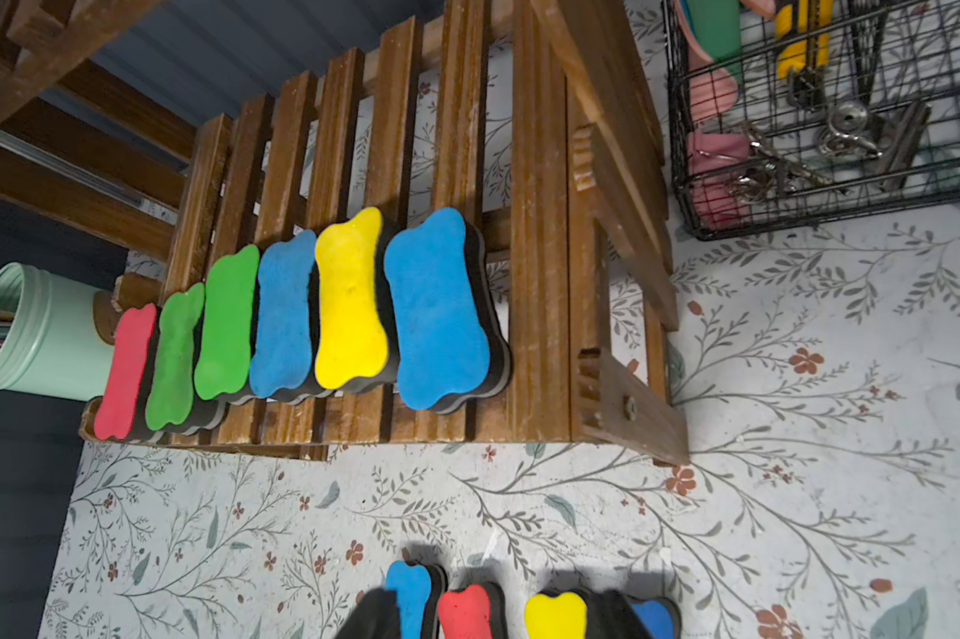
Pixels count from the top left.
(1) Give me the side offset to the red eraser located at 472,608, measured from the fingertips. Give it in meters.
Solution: 0.016 metres left.
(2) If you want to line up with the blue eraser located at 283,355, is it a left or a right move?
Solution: Left.
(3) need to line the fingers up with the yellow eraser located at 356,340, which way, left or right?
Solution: Left.
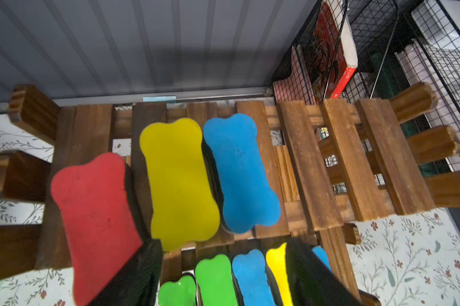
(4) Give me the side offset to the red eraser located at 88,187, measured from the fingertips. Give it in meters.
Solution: 0.073 metres left.
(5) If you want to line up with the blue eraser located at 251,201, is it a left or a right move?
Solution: Right.
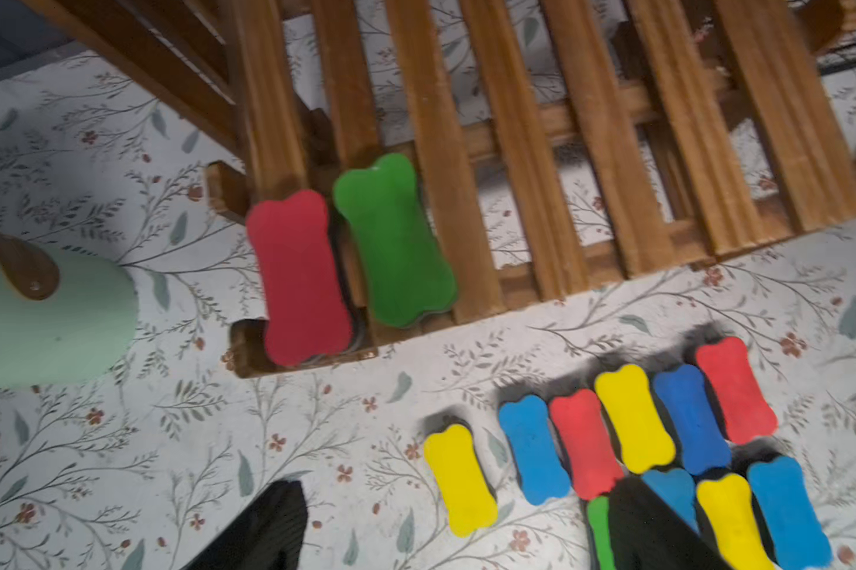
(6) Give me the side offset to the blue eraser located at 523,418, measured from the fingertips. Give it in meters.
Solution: 0.055 metres right.
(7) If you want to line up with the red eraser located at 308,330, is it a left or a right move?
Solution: Left.
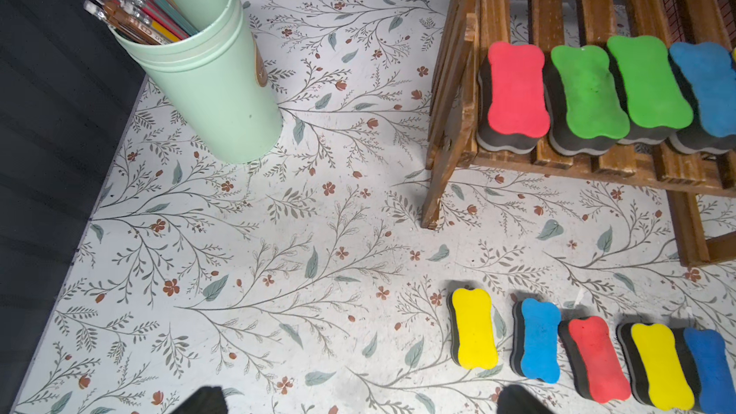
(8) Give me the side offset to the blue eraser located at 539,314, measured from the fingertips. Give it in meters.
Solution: 0.182 metres right.
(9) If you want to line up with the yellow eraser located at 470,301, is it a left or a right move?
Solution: Right.
